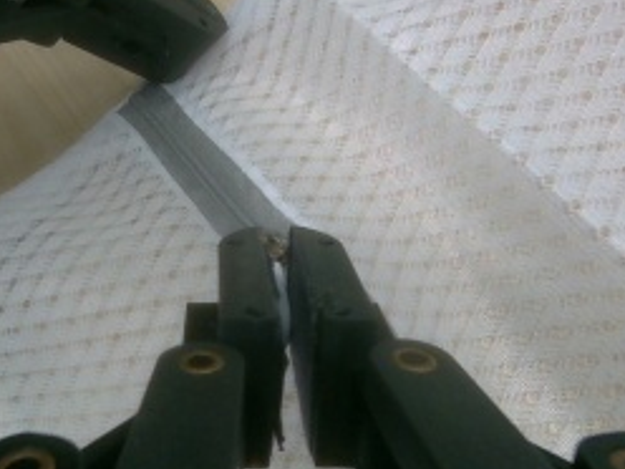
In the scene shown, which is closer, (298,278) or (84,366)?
(298,278)

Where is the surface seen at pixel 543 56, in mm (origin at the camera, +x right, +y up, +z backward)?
(55, 43, -143)

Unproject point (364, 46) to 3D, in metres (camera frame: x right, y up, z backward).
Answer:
(0.013, 0.051, -0.151)

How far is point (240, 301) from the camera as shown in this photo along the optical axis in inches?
3.11

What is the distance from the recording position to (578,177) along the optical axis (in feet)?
0.44

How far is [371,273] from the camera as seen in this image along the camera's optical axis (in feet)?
0.45

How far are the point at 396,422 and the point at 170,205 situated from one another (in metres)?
0.10

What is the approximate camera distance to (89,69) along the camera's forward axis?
17.3cm

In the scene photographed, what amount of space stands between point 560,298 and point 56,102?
156mm

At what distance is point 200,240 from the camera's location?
0.476ft

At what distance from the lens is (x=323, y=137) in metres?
0.15

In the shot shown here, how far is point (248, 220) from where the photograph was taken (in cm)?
14.5

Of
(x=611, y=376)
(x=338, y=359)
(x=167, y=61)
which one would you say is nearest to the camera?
(x=338, y=359)

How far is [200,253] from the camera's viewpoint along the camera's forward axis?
14.4 cm

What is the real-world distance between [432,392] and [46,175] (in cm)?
13.4

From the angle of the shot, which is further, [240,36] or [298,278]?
[240,36]

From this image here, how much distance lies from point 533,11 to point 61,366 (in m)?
0.15

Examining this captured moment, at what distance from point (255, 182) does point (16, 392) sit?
0.285ft

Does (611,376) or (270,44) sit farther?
(270,44)

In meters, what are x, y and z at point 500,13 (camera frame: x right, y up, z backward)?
(0.047, 0.056, -0.148)

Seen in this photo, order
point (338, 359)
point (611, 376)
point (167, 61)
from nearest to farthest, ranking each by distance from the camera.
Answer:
1. point (338, 359)
2. point (611, 376)
3. point (167, 61)

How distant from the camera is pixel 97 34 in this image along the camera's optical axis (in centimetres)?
12.9

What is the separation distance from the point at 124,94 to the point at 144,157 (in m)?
0.03
